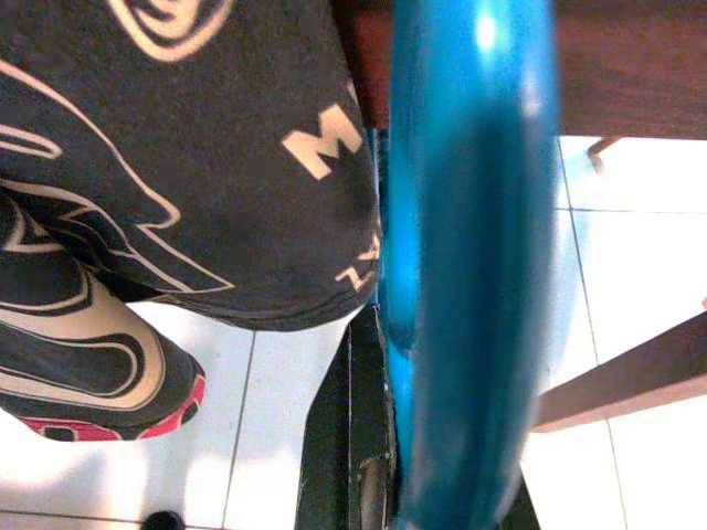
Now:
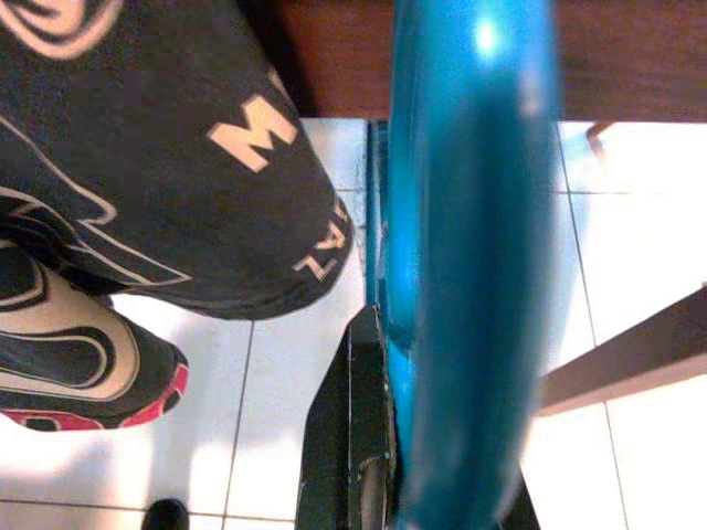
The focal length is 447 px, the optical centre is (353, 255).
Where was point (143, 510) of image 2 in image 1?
[138, 522]
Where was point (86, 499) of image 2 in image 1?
[80, 511]
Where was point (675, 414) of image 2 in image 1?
[677, 433]
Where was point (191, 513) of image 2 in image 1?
[188, 526]
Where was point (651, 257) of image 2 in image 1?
[652, 275]
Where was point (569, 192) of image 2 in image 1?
[571, 209]
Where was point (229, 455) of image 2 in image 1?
[227, 468]
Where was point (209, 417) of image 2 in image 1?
[207, 429]
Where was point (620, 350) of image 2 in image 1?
[624, 368]
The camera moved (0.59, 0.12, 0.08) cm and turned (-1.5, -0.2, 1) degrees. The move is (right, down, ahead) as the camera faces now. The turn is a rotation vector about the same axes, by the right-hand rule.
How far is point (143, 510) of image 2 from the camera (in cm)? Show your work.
In image 1: (138, 522)
Lens distortion: small
With the camera's turn undone = (138, 522) rotated by (1.5, 0.2, -1) degrees = (148, 510)
Shift in x = 148 − 143 = 5 px, too small to triangulate
Depth by eye ≈ 59.6 cm
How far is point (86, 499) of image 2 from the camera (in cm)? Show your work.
In image 1: (80, 511)
Lens distortion: small
With the camera's turn undone = (80, 511) rotated by (1.5, 0.2, -1) degrees = (90, 500)
Shift in x = 90 − 86 = 4 px, too small to triangulate
Depth by eye ≈ 60.3 cm
